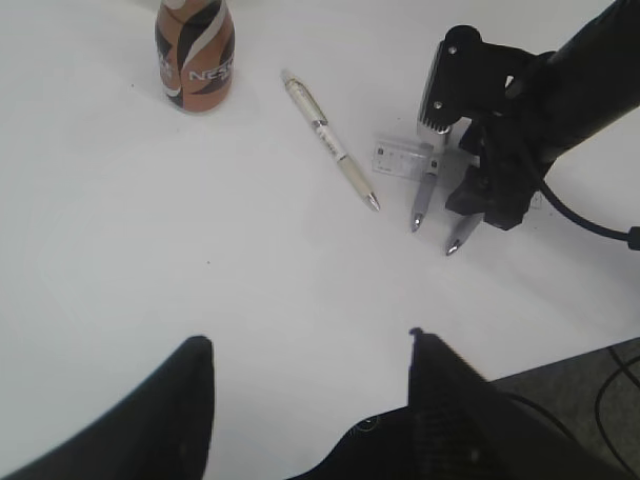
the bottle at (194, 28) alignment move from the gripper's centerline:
76 millimeters to the left / 76 millimeters up
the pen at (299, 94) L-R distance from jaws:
9 millimeters to the left
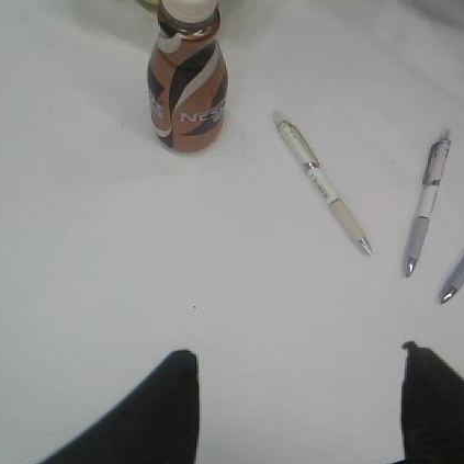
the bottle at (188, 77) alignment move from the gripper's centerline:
73 millimeters to the left / 48 millimeters up
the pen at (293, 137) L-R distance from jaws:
4 millimeters to the left
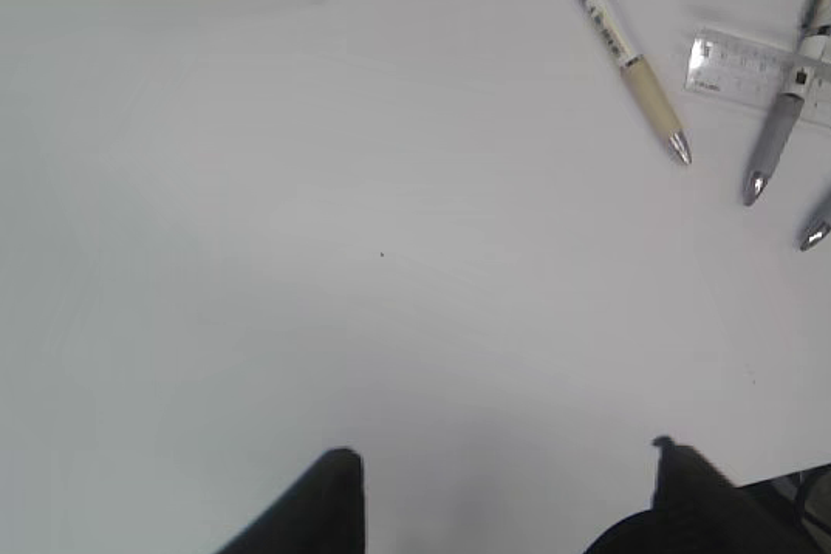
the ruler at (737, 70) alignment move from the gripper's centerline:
111 millimeters to the right / 45 millimeters up
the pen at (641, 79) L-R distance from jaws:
62 millimeters to the right
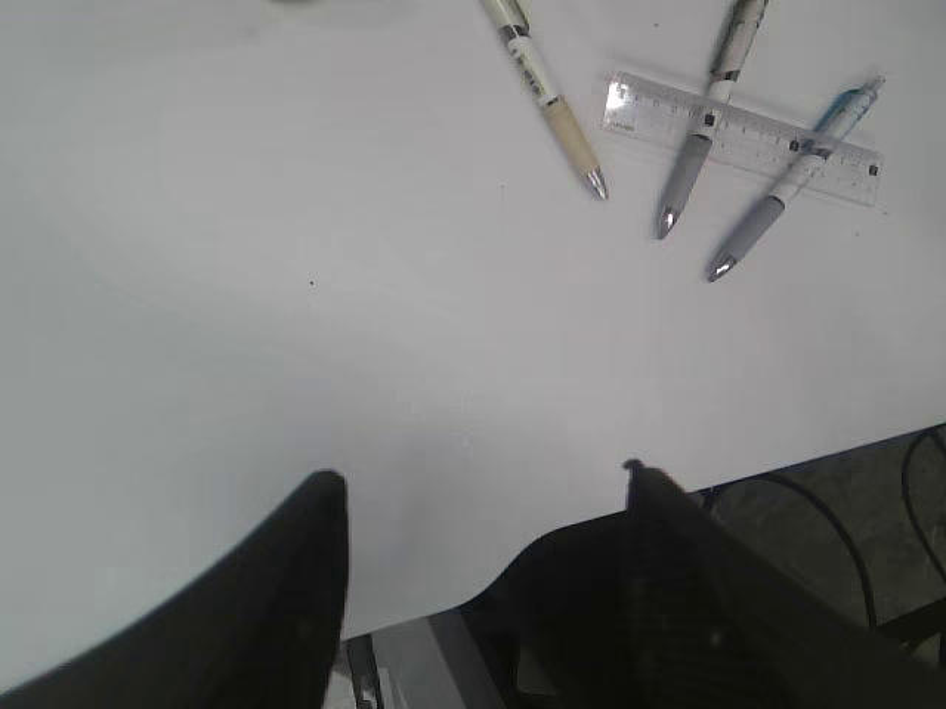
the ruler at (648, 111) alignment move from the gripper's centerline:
84 millimeters to the right / 44 millimeters up
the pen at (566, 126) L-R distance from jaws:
41 millimeters to the right
